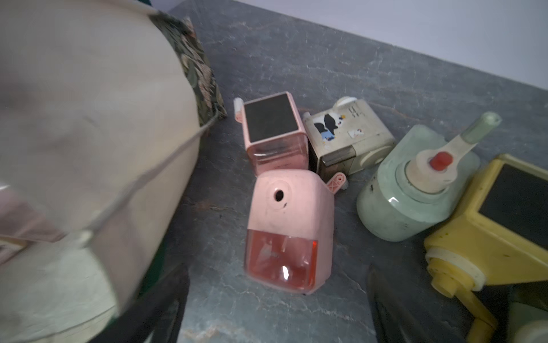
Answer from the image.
For alignment with the yellow sharpener @ (488, 248), is a rightward move of the end effector required? Return JSON. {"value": true}
In the gripper's own frame, where vertically is the pink windowed sharpener @ (274, 133) compared with the gripper's line of pointing in cm? Return JSON. Count up as positive. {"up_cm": 3.9}
how much left or right till im lined up with the pink windowed sharpener @ (274, 133)
Give it in cm. Return JSON. Use signs: + is right. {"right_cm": -0.1}
What's the depth to the yellow sharpener @ (488, 248) in cm? Return JSON. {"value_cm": 12.1}
